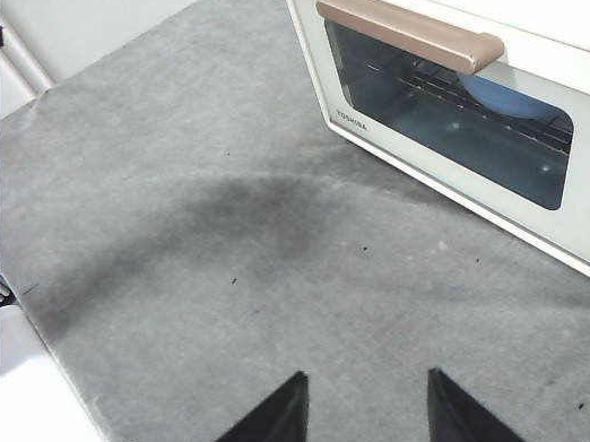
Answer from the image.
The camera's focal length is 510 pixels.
> In this wrist-cam shot, is the bar handle near (462, 51) on the left or the right side of the fingers?
right
> Distance from the jaw tips to the bar handle near (462, 51) along the approach axis? (Unit: centimeters) Leave out the unit.
19.9
> Tell me whether the bar handle near (462, 51) is above or below the gripper axis in the wrist view, and how far. (Unit: centimeters)
up by 8.0
